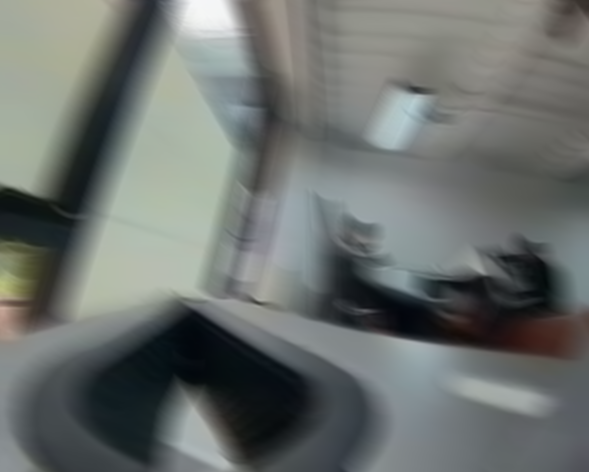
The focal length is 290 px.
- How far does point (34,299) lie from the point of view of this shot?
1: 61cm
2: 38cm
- 1
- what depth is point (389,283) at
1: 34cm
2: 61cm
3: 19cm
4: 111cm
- 1
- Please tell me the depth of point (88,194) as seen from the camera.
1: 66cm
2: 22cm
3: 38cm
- 1
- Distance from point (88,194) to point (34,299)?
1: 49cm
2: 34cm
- 2
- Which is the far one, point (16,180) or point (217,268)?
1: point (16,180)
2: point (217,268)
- 2
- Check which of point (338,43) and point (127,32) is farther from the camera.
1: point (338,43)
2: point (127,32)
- 1
